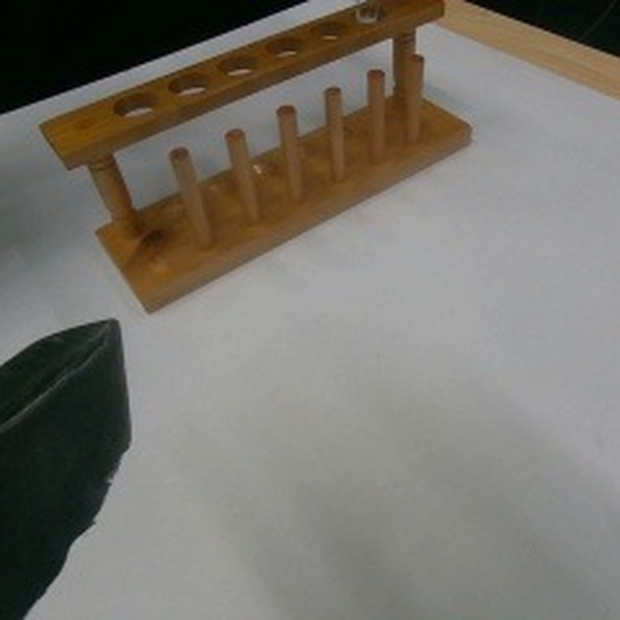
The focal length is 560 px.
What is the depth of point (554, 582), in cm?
20.4
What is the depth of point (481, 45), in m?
0.480
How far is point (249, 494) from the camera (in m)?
0.232
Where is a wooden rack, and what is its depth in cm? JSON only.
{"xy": [182, 238], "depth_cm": 31.7}
